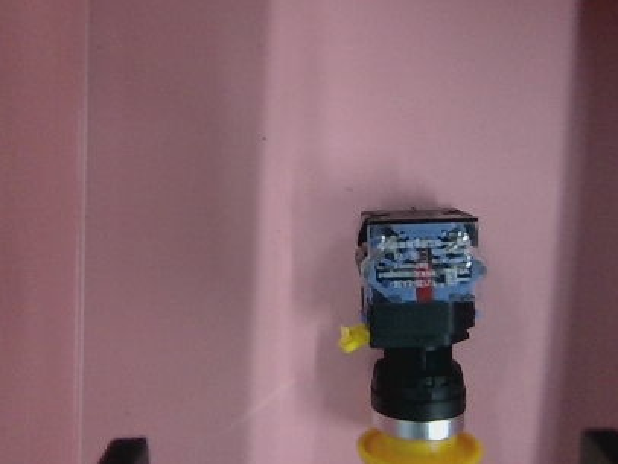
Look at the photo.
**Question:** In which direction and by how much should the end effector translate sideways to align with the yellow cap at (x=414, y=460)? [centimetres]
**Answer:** 1.9 right

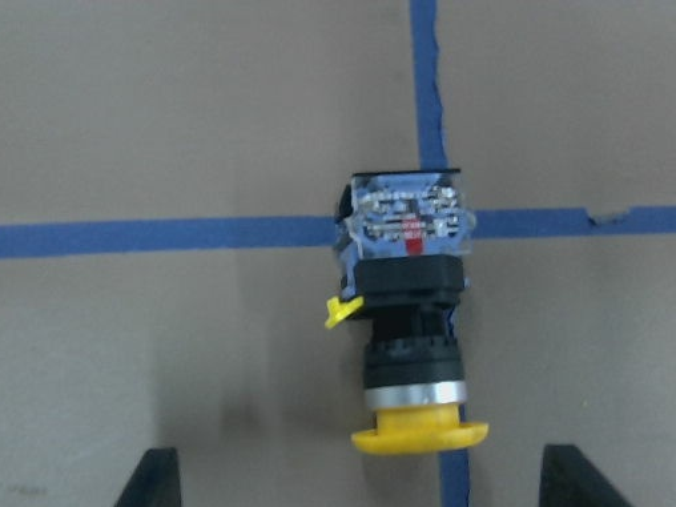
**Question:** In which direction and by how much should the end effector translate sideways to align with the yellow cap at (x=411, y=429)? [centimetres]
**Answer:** 1.5 right

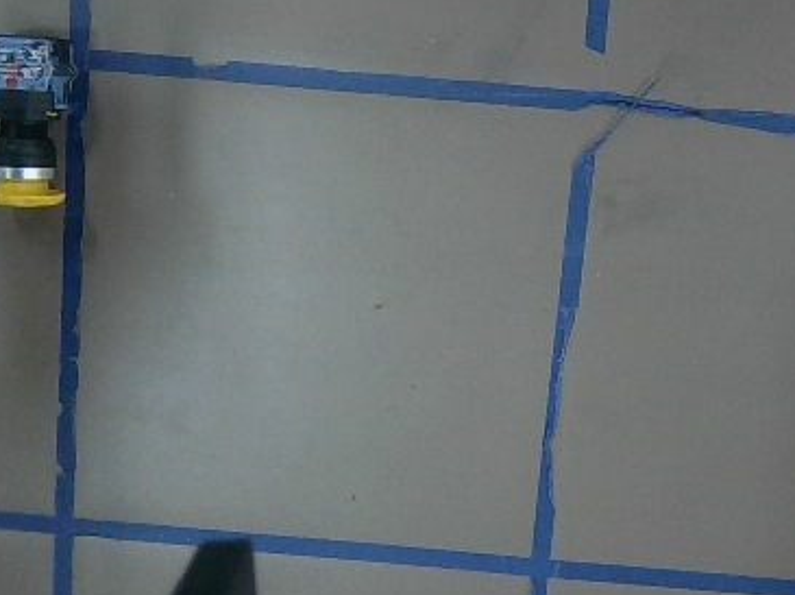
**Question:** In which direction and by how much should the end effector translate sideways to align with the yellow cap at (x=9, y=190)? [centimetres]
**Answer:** 22.8 left

